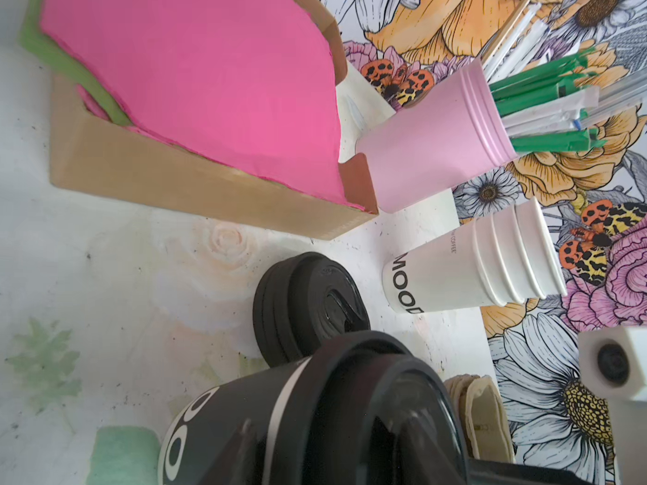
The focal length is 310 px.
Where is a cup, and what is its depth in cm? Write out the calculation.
Location: (441, 143)
Endpoints: (416, 104), (452, 186)
Size in the image = √((452 − 416)² + (186 − 104)²) = 90 px
True size ≈ 9.6 cm
Depth = focal length × true size ÷ size in the image = 310 × 9.6 ÷ 90 = 33.1 cm
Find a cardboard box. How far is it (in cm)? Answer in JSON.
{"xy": [106, 160], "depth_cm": 13.5}
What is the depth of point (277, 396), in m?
0.086
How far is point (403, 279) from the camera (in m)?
0.342
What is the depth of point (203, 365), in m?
0.170
